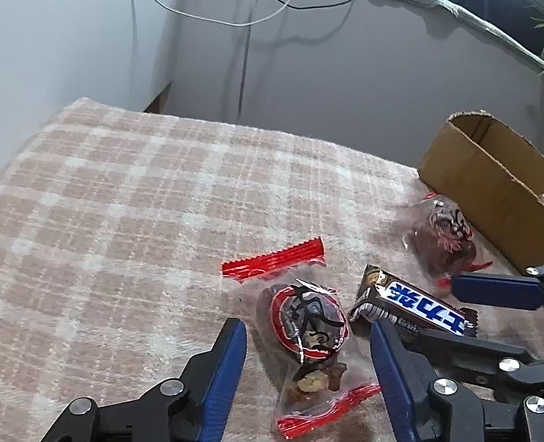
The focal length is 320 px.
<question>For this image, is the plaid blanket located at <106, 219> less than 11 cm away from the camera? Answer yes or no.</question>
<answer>no</answer>
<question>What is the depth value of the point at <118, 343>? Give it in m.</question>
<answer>0.119 m</answer>
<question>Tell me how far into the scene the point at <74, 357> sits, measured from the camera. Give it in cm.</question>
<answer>10.9 cm</answer>
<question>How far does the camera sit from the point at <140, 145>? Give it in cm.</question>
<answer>21.5 cm</answer>
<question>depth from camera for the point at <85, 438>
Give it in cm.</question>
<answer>5.3 cm</answer>
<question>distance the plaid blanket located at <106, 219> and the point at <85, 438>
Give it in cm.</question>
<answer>13.2 cm</answer>
